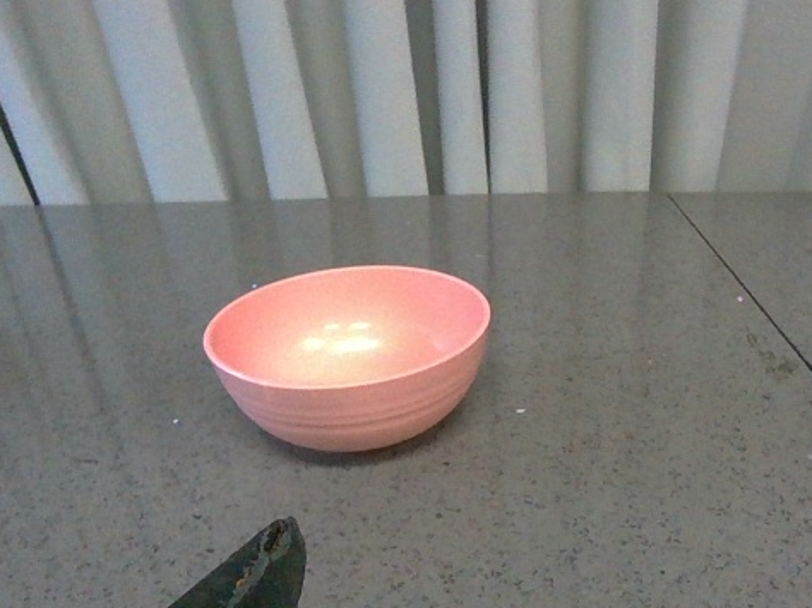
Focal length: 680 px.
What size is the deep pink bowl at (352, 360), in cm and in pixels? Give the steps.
True size ~ 12.0 cm
Opposite edges: (208, 358), (482, 358)
Apparent size = 482 - 208 = 274 px
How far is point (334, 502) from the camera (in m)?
0.29
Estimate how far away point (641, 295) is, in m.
0.49
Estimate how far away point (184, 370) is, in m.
0.40
